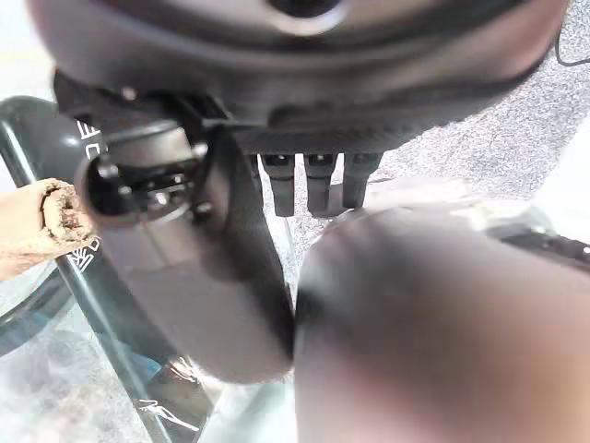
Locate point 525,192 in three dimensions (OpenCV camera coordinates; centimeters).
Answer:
(55.7, -8.3, 66.9)

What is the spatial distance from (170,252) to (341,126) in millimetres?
47

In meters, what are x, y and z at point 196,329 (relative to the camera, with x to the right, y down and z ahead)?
(-0.025, 0.026, 0.072)

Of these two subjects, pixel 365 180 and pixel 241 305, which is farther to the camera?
pixel 365 180

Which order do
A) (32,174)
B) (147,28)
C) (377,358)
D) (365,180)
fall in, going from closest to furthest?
(147,28)
(377,358)
(365,180)
(32,174)

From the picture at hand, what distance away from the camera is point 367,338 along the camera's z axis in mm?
71

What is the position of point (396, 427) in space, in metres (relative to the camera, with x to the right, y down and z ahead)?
(0.020, 0.038, 0.052)

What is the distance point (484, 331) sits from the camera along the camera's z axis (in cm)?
6.6

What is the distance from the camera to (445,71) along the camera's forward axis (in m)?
0.051

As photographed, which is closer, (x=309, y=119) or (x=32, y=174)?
(x=309, y=119)

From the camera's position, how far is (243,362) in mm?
82

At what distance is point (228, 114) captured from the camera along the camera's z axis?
0.198ft

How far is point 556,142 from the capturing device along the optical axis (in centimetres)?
63.9

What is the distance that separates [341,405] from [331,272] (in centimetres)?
4.2

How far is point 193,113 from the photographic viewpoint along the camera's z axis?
5.7 centimetres

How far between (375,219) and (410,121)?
2.89 inches

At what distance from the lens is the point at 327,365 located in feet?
0.235

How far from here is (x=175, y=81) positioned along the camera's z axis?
0.052 m

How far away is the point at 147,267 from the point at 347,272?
6.0 cm

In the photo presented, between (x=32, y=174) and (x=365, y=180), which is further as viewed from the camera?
(x=32, y=174)

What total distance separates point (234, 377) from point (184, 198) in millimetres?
62

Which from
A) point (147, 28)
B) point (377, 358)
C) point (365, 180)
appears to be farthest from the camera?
point (365, 180)

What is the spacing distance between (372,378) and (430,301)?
0.090 ft
